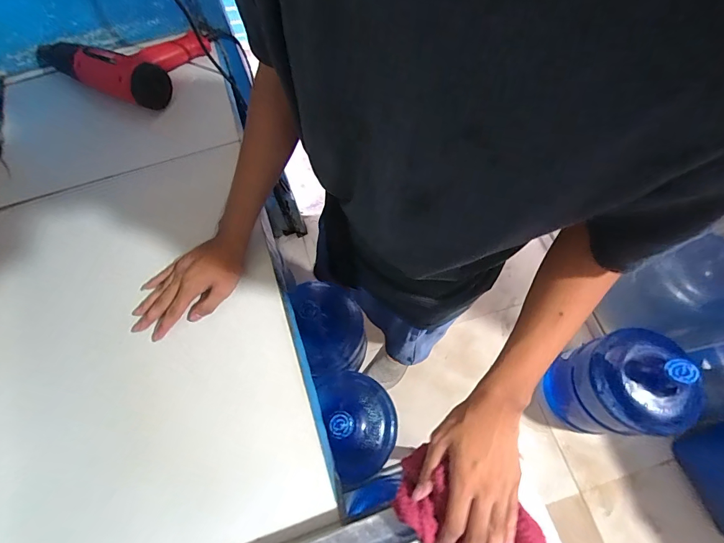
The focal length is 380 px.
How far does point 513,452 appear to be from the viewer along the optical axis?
0.381m

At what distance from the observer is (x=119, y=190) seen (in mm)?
613

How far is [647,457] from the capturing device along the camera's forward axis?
3.741 ft

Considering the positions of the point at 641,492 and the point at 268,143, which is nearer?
the point at 268,143

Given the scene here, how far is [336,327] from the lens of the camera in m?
0.970

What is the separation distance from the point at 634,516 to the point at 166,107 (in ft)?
5.113

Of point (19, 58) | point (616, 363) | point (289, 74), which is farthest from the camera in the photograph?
point (616, 363)

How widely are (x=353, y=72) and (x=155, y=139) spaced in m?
0.493

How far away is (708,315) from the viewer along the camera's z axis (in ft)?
3.398

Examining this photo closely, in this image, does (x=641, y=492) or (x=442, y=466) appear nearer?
(x=442, y=466)

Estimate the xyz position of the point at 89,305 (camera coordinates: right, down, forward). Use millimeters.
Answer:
(-414, 52, 577)

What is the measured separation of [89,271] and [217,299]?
0.238 m

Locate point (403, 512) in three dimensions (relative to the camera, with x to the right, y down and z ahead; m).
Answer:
(0.040, 0.235, 0.370)

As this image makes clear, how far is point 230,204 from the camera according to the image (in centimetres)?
50.2

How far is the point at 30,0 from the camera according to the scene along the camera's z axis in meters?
0.661

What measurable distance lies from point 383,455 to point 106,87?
89.2cm

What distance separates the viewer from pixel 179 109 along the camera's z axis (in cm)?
67.3

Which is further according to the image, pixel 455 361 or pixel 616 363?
pixel 455 361

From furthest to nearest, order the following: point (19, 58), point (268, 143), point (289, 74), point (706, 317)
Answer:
point (706, 317), point (19, 58), point (268, 143), point (289, 74)

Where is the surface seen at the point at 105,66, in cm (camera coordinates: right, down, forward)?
(-41.1, -32.9, 60.9)

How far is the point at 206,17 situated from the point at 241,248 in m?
0.478

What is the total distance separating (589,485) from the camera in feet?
3.731

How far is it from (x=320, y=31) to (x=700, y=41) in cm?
20.6
